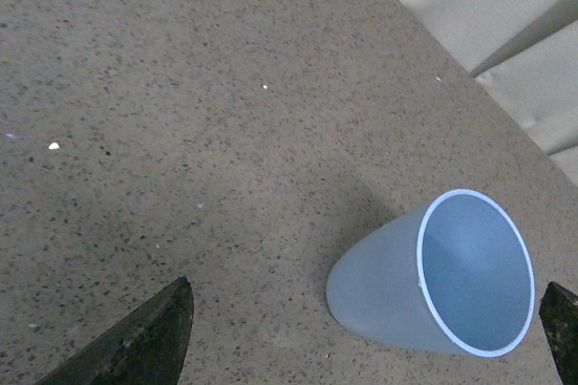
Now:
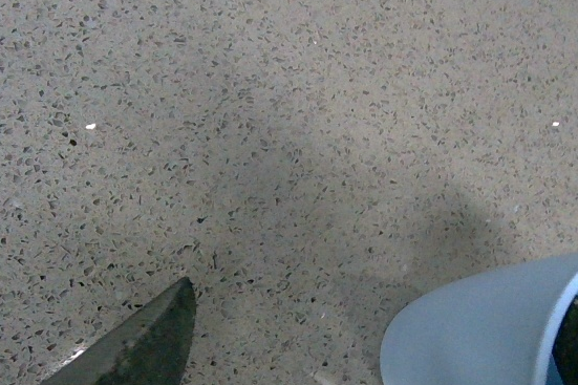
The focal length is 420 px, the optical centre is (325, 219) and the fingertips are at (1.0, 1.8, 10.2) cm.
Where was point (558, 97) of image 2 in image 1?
[423, 124]
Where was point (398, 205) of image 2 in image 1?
[327, 194]
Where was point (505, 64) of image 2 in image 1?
[388, 102]
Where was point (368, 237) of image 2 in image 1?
[310, 215]
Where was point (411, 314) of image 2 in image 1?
[342, 263]
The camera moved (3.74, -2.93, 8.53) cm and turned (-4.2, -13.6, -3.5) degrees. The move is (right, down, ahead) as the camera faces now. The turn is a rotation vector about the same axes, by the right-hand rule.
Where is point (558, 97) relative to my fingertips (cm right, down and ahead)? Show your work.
In image 1: (423, 124)
Lens distortion: small, but the parallax is too slight for a reliable depth
Estimated depth ≈ 24.1 cm
Right of the camera ≈ 13.5 cm
Down from the camera ≈ -7.1 cm
From the fingertips = (right, down, depth) − fingertips = (13.5, -7.1, 24.1) − (1.0, 1.8, 10.2) = (12.5, -8.9, 13.9) cm
Is that point where the fingertips would close? no
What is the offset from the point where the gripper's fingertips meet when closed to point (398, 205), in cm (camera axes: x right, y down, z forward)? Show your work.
In image 1: (327, 194)
Lens distortion: small
With the camera's turn undone = (327, 194) rotated by (4.2, 13.6, 3.5) degrees = (432, 165)
Shift in y = 165 − 205 = -40 px
Pixels from centre = 165 − 219 = -54 px
Depth = (focal length × move down − pixels from centre × move ahead) / shift = (420 × (-2.93) − (-54) × 8.53) / (-40) = (-1230.6 − (-460.62)) / (-40) = -769.98 / (-40) = 19.2 cm
Right of the camera = (x − centre x) × depth / focal length = (398 − 325) × 19.2 / 420 = 3.3 cm
Down from the camera = (y − centre y) × depth / focal length = (205 − 219) × 19.2 / 420 = -0.6 cm
From the fingertips = (right, down, depth) − fingertips = (3.3, -0.6, 19.2) − (1.0, 1.8, 10.2) = (2.3, -2.4, 9.0) cm
Is that point where the fingertips would close? no
